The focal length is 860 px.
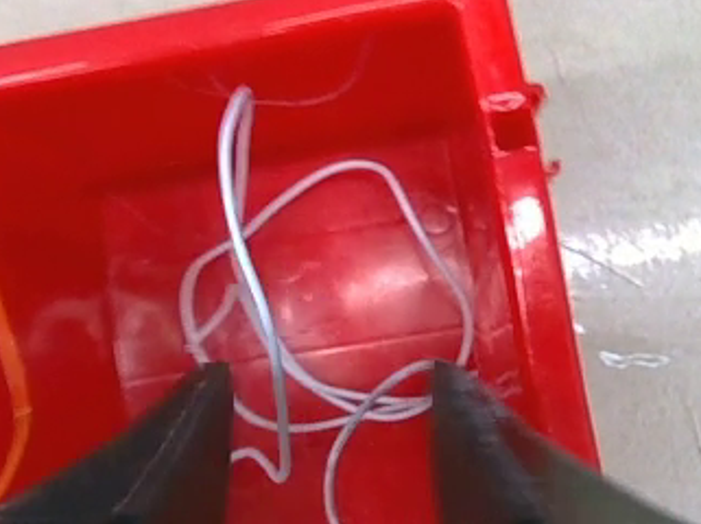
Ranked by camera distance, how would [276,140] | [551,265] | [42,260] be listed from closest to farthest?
[551,265], [42,260], [276,140]

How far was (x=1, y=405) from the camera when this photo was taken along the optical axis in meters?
0.16

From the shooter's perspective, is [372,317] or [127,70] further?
[372,317]

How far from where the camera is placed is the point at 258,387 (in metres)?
0.23

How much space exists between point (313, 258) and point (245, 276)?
0.74 inches

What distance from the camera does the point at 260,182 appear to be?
0.23 m

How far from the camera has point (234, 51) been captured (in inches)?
6.41

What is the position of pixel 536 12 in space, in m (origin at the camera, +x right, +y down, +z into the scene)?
(0.051, -0.068, 0.236)

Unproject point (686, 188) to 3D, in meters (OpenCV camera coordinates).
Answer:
(0.088, -0.019, 0.227)

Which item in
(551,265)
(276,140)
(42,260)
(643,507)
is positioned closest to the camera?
(643,507)

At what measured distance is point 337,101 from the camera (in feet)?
0.64

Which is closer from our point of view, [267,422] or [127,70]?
[127,70]

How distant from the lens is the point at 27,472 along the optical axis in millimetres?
169

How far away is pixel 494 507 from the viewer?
0.09 m

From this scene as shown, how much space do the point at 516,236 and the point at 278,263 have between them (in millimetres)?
93

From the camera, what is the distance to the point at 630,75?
0.23 meters

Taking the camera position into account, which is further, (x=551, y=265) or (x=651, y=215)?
(x=651, y=215)

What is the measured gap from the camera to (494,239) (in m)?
0.16

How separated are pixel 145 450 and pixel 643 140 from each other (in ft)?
0.57

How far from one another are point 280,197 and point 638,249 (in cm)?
9.6

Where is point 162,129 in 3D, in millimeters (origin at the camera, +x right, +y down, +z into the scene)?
(-43, -30, 195)

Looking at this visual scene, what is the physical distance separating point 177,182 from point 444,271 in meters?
0.07
